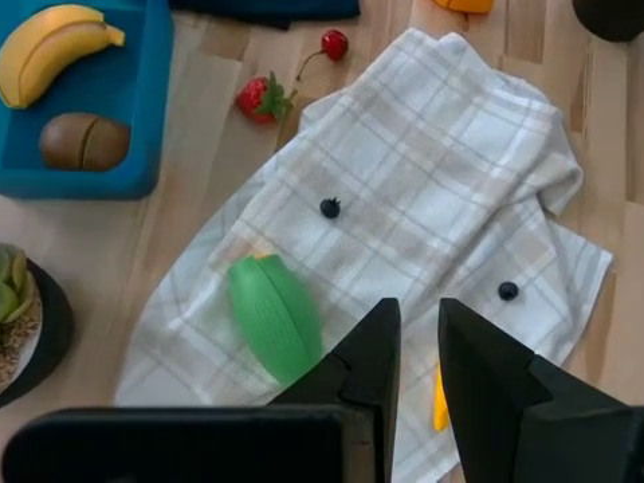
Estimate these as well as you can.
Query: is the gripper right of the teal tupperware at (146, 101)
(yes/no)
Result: Yes
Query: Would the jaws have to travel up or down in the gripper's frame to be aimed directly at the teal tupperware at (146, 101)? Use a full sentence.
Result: In gripper coordinates, pointing straight at the teal tupperware at (146, 101) requires the gripper to move up.
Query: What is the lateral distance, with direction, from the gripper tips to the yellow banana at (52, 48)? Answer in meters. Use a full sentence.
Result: With respect to the gripper tips, the lateral displacement of the yellow banana at (52, 48) is 0.249 m to the left.
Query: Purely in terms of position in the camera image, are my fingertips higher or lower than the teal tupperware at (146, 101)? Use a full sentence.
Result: The fingertips are lower in the camera image.
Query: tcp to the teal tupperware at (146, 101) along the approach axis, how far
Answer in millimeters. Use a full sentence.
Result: For the fingertips to be even with the teal tupperware at (146, 101), the arm must advance 213 mm.
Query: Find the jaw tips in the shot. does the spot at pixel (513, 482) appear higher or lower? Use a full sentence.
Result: In the shot, the spot at pixel (513, 482) appears lower than the jaw tips.
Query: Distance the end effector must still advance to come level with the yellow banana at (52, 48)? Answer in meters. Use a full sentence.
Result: In the pointing direction, the distance still to close between the jaws and the yellow banana at (52, 48) is 0.239 m.
